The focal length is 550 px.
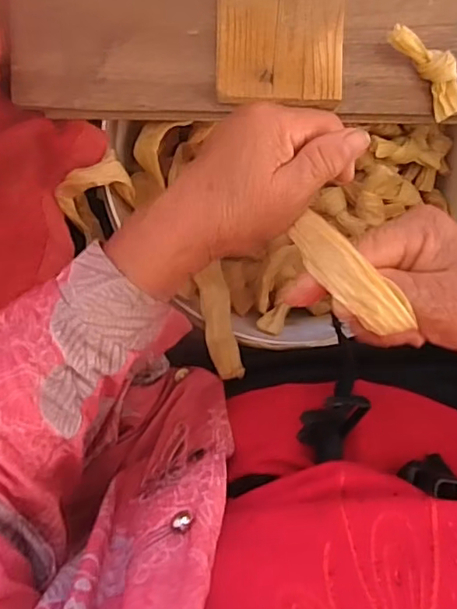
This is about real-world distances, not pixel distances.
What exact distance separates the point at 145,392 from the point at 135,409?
1.3cm

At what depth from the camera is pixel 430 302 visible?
25.0 centimetres

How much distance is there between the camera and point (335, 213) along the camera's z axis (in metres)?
0.439

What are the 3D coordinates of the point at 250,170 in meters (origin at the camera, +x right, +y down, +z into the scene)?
(0.013, -0.069, 0.271)

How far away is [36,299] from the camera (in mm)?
311

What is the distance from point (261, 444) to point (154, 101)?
0.820 ft

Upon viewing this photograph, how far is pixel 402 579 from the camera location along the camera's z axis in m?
0.271

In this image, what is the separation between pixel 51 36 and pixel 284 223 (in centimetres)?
23.0

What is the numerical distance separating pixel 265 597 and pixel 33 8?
38.5 cm

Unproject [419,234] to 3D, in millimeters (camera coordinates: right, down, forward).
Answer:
(94, -35, 256)

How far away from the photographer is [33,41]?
1.255ft

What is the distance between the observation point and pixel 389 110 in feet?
1.277

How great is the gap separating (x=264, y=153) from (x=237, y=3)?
0.160 meters

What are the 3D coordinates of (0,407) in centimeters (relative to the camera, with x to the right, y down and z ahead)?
(-10.8, 4.7, 29.6)

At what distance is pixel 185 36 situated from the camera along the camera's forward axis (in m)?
0.386

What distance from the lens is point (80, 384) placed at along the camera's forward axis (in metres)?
0.306

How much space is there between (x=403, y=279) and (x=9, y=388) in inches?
7.90

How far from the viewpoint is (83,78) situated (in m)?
0.391
